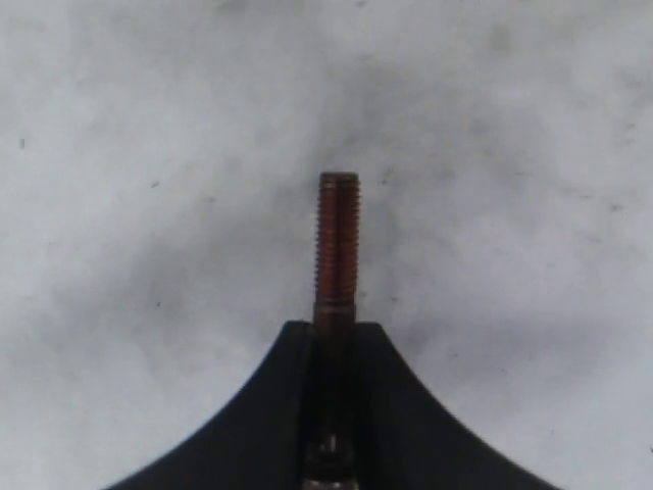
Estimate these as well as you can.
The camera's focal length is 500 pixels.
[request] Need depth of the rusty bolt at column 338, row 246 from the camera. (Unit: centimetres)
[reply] 11.3
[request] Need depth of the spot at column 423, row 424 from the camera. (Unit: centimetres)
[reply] 7.5
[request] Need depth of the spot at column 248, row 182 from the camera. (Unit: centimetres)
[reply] 14.2
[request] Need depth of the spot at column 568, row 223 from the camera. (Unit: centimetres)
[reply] 14.9
